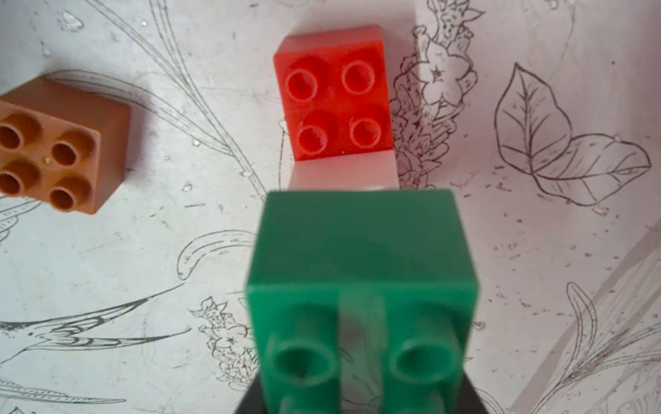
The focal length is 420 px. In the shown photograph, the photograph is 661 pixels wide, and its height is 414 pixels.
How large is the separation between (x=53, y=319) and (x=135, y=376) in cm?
4.5

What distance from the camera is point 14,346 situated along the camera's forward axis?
216 millimetres

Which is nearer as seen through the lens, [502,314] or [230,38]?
[230,38]

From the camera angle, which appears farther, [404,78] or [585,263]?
[585,263]

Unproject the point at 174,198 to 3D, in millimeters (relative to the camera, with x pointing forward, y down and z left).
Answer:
(167, -4, 58)

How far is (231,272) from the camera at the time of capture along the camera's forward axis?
7.31 inches

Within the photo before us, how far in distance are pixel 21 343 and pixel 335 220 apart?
0.708ft

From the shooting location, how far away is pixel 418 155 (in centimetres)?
15.1

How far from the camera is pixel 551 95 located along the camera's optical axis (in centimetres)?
13.5

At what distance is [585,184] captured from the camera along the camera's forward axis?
15.3cm

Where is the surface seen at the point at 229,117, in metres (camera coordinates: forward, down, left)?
(0.147, -0.030, 0.035)

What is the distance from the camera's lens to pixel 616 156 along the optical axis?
14.6cm

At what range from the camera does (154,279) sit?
190 mm

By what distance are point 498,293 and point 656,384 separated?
103mm

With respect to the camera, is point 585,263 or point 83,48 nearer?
point 83,48

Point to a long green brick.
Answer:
[360,290]

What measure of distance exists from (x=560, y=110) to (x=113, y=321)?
202mm

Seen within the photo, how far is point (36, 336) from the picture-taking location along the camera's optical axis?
21.3 cm

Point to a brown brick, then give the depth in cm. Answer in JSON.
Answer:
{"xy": [60, 143], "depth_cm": 13.3}
